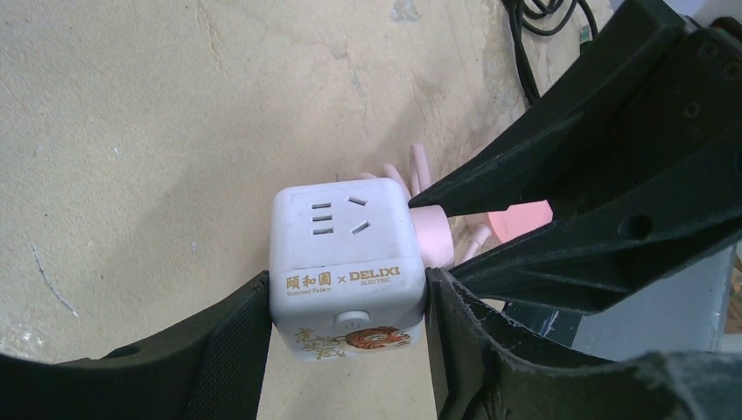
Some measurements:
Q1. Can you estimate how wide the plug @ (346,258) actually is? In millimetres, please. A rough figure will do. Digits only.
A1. 53

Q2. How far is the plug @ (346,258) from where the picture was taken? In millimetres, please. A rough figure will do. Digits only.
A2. 134

